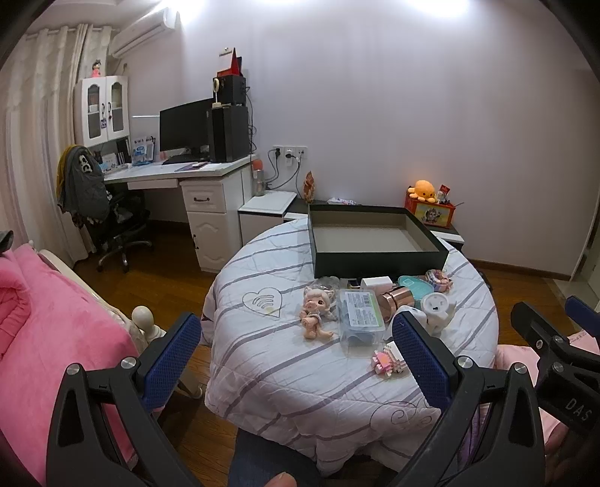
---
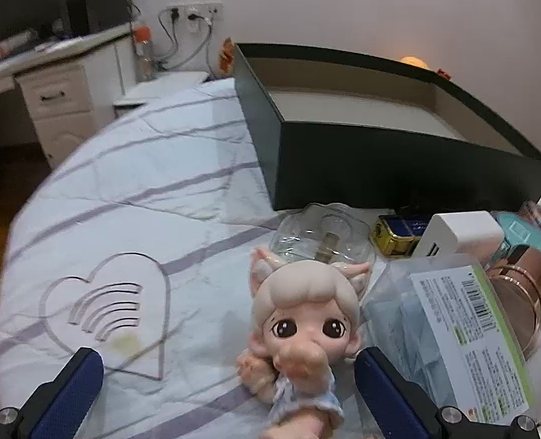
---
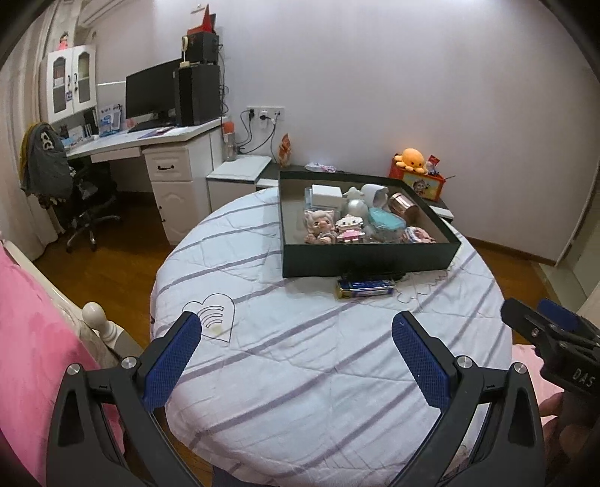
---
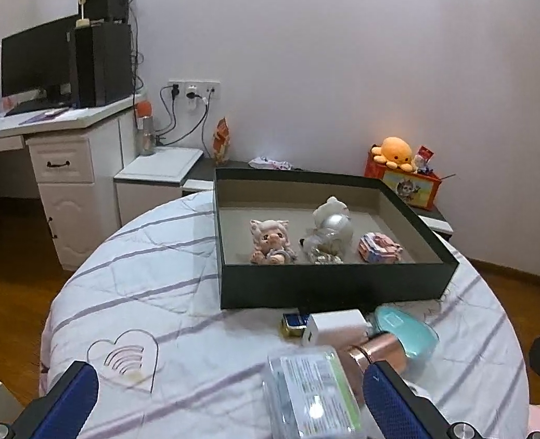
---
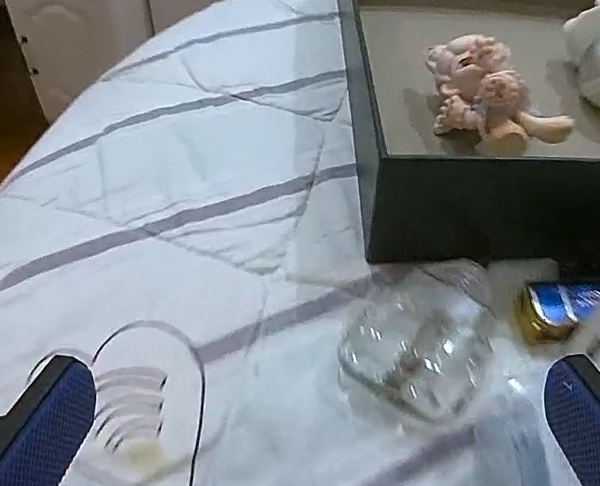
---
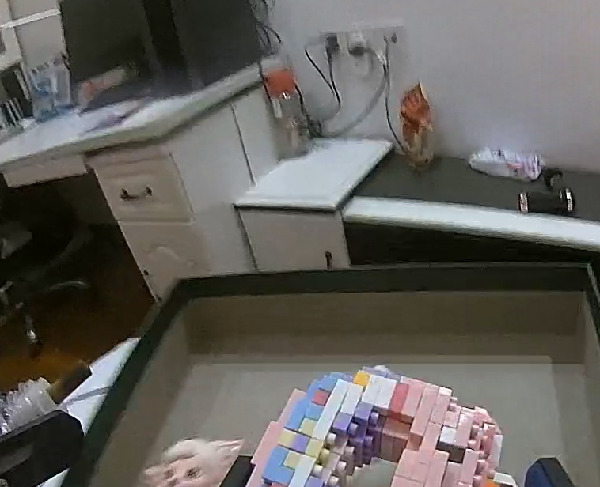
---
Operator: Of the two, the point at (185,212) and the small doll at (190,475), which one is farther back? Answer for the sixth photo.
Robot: the point at (185,212)
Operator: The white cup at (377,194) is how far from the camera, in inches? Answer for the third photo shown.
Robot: 16.8 inches
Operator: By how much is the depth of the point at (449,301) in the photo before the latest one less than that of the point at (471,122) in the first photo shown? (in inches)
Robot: 35.4 inches
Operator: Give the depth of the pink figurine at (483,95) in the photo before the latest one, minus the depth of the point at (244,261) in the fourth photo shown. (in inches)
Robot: -6.1 inches
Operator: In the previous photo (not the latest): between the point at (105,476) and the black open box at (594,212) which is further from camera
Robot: the black open box at (594,212)
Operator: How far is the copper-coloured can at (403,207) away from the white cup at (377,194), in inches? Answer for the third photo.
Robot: 2.3 inches
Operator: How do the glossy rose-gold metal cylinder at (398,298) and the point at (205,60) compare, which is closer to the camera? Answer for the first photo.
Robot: the glossy rose-gold metal cylinder at (398,298)
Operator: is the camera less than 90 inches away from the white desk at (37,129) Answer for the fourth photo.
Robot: yep
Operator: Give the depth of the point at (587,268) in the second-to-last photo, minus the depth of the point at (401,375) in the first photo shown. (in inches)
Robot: -1.8 inches
